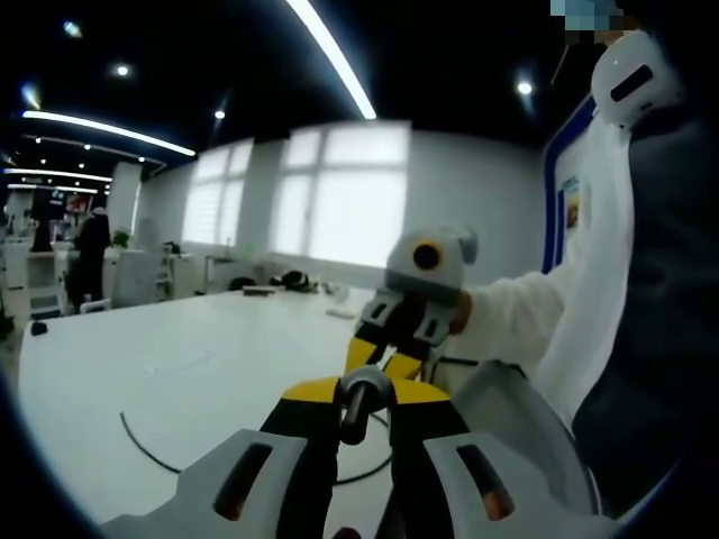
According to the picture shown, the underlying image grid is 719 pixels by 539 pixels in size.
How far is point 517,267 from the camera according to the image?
84.99 inches

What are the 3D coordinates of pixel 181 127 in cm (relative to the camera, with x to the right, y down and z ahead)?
(-318.5, -251.8, 267.2)

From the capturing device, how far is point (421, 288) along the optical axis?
21.9cm

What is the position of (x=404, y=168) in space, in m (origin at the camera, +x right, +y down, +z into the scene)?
(0.472, -1.129, 2.445)

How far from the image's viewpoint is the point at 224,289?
1486 millimetres

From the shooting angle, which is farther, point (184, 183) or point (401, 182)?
point (184, 183)

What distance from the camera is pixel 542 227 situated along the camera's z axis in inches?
80.36

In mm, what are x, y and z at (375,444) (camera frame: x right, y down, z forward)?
(25, 329, 362)

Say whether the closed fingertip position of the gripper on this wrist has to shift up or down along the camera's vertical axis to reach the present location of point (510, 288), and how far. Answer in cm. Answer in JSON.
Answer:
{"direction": "up", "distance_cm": 3.5}

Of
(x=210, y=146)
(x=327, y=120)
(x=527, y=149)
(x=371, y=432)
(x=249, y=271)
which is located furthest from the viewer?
(x=210, y=146)

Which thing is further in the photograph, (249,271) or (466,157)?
(466,157)

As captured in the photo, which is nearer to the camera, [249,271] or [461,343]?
[461,343]

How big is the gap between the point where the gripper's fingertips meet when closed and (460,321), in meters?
0.180

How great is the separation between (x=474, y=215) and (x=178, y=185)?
16.706 ft

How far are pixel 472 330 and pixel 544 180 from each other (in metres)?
2.773

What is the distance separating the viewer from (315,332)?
92.8 centimetres

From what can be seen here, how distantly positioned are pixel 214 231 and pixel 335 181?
2.114 meters

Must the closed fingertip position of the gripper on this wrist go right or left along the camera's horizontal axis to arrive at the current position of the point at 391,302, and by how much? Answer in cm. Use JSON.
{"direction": "right", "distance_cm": 2.3}

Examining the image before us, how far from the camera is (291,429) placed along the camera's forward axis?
0.060 m

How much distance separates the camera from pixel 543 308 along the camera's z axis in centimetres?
25.1

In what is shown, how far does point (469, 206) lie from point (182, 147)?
443.4cm

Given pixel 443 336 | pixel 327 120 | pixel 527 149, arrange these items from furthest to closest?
pixel 327 120, pixel 527 149, pixel 443 336

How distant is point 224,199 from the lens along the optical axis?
3105 mm

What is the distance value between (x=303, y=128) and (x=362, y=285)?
223.7 cm

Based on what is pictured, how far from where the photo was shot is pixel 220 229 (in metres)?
3.128

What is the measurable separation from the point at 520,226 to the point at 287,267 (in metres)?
2.622

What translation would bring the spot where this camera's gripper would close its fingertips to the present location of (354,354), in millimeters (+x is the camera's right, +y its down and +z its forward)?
(-10, 4, 54)
